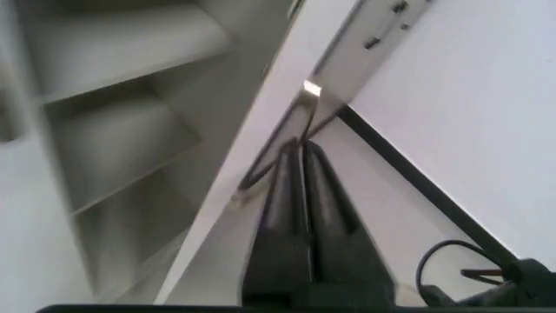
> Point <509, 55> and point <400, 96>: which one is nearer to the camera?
point <509, 55>
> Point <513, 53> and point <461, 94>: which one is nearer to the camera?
point <513, 53>
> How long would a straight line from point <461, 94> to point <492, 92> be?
approximately 7.4 cm
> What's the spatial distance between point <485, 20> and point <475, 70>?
approximately 12.7 cm
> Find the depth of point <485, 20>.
approximately 71.8 cm
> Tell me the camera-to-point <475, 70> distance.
approximately 77.6 cm
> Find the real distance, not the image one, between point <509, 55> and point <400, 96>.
approximately 29.2 cm
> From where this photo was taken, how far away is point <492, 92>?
approximately 78.2 cm
